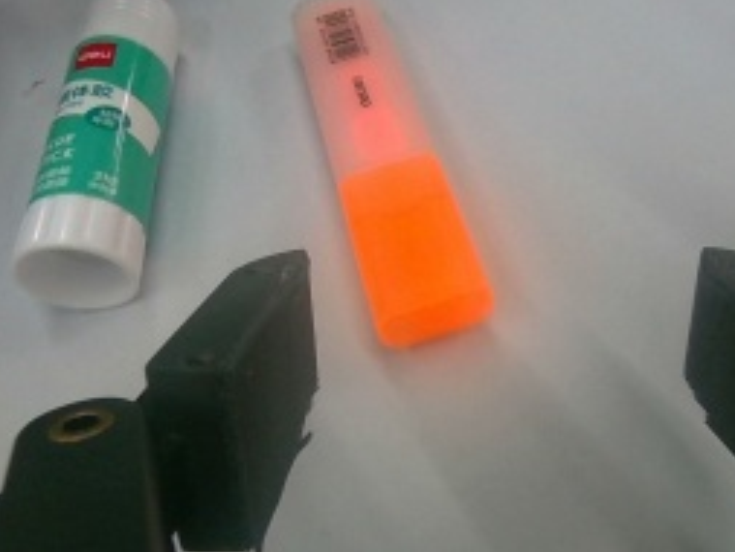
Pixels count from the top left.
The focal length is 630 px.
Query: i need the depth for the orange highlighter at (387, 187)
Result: I'd say 14.1 centimeters.
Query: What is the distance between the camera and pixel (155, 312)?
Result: Estimated at 15.6 centimeters.
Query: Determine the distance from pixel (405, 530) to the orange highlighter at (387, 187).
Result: They're about 7.1 centimeters apart.
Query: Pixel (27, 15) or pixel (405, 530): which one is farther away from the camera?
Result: That's pixel (27, 15).
